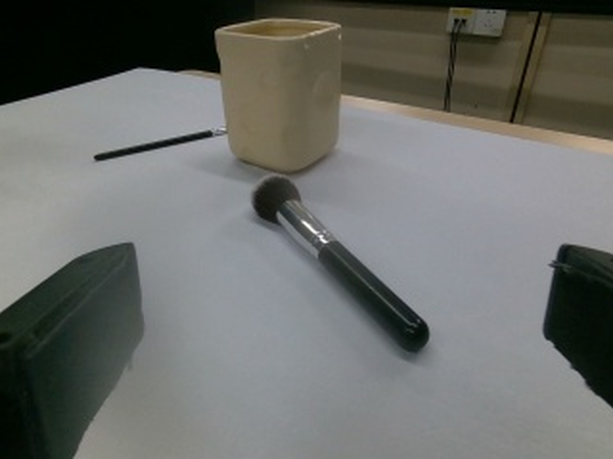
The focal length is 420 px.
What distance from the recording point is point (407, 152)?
38.7 cm

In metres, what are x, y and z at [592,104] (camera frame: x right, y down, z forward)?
(0.890, -0.390, 1.289)

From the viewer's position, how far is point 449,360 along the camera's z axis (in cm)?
19.5

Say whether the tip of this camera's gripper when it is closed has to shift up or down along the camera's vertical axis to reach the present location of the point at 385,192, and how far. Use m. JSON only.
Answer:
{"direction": "up", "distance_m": 0.035}

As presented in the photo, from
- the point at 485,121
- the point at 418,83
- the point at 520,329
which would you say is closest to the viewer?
the point at 520,329

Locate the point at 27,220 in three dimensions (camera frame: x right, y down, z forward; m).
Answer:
(-0.205, -0.006, 0.303)

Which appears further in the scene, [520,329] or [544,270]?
[544,270]

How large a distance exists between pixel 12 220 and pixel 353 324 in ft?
0.863

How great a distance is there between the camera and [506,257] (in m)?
0.257

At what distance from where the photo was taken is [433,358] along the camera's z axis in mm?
196

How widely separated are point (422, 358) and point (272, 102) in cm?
21.4

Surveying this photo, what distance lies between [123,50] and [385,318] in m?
1.030

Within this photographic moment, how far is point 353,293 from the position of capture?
0.222 metres

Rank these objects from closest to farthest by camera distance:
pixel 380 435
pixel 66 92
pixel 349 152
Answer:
1. pixel 380 435
2. pixel 349 152
3. pixel 66 92

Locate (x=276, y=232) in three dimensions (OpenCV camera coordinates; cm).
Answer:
(-2.0, 0.2, 28.4)

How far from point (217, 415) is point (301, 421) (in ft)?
0.117

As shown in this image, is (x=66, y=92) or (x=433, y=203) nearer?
(x=433, y=203)

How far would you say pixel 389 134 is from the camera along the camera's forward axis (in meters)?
0.422

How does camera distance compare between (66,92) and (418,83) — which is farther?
(418,83)

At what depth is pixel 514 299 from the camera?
8.95 inches

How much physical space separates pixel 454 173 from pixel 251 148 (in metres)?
0.173

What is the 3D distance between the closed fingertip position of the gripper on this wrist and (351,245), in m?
0.159

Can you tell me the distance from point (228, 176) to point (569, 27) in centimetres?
133.1

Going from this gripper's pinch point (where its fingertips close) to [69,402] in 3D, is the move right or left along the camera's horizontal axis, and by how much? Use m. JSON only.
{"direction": "left", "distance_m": 0.045}

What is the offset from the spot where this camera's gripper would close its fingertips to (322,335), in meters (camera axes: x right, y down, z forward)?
(0.000, 0.047, 0.097)

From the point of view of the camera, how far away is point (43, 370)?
0.187ft

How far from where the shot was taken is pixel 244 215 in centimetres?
30.3
